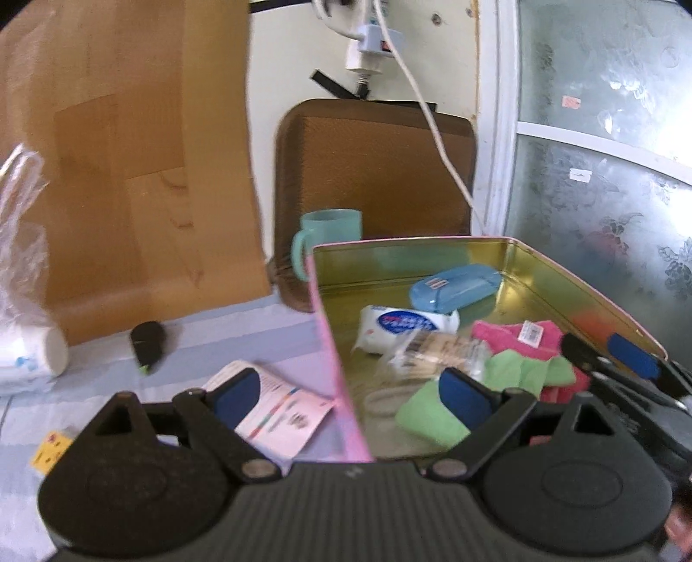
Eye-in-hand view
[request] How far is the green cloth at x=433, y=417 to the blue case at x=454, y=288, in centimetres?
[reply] 20.6 cm.
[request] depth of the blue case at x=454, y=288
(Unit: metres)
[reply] 0.376 m.
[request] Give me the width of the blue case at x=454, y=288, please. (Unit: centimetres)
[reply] 5.2 cm.
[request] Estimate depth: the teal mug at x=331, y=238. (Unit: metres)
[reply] 0.403 m.
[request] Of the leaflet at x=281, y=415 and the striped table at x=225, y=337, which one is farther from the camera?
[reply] The striped table.
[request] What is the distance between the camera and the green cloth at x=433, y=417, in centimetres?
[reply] 20.5 cm.
